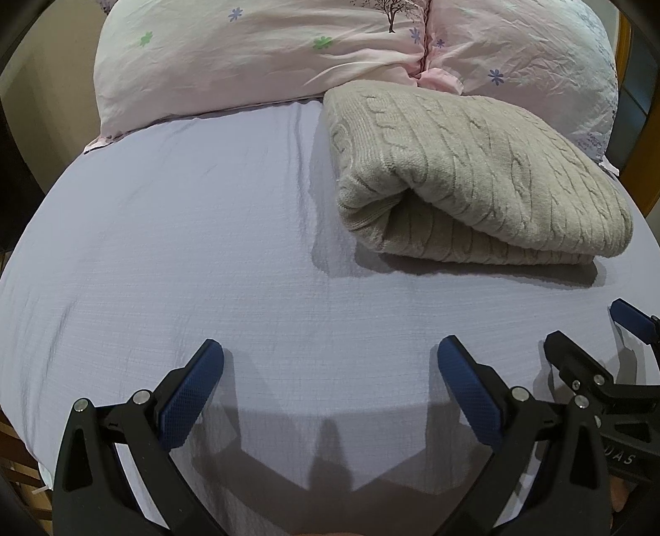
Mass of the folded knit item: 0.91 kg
Q1. Any idea how far the spot at pixel <470, 287> is from the lavender bed sheet near <186, 247> in metres?
A1. 0.158

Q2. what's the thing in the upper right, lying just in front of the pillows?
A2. a folded cable-knit garment or blanket

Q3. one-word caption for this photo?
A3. Bedding

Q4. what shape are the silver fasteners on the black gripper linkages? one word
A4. Round

Q5. What's the 3D distance the spot at pixel <149, 100> to the spot at pixel <538, 286> in metres?
A5. 0.433

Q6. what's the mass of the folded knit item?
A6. The folded knit item has a mass of 0.91 kg.

